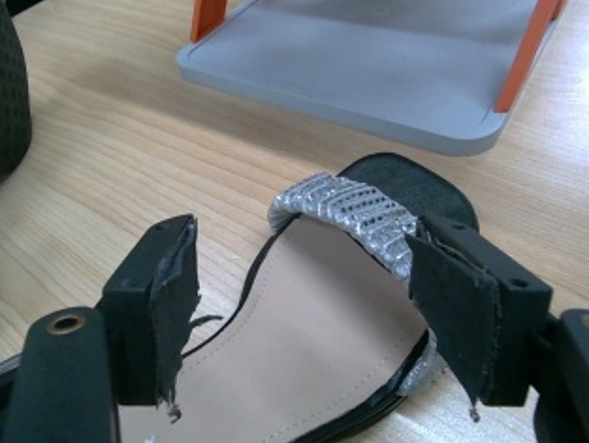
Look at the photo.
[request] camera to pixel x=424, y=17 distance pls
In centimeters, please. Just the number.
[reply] 31.1
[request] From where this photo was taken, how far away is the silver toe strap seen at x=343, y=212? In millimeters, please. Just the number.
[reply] 154
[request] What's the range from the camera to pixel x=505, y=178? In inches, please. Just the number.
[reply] 8.6
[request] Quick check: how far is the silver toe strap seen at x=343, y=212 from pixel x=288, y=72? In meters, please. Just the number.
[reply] 0.169
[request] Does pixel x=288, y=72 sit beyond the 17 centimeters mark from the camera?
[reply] Yes
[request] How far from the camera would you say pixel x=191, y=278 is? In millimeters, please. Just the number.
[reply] 90
